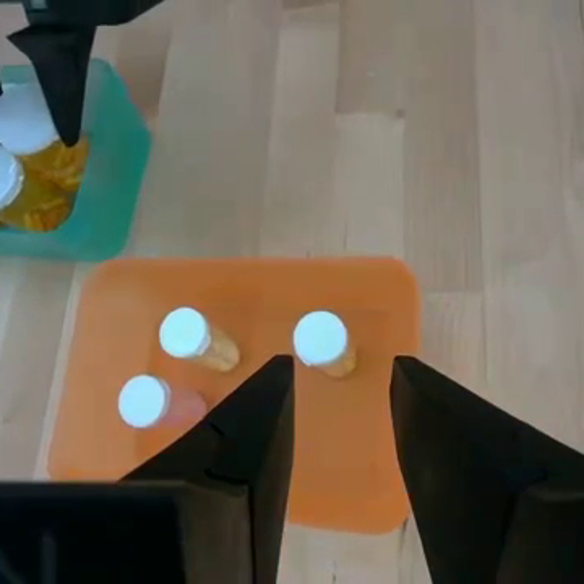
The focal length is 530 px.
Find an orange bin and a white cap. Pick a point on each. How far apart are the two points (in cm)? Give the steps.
Orange bin: pixel (253, 294), depth: about 31.5 cm
White cap: pixel (146, 390), depth: about 27.1 cm
Difference across the image: about 7.2 cm
Depth difference = 31.5 - 27.1 = 4.4 cm
Total distance = sqrt(difference across the image^2 + depth difference^2) = sqrt(7.2^2 + 4.4^2) = 8.4 cm
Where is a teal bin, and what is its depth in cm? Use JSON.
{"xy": [88, 240], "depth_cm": 34.4}
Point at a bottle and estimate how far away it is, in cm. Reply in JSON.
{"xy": [23, 128], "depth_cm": 31.5}
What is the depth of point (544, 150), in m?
0.330
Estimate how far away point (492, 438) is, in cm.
7.0
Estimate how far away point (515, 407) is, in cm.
28.9
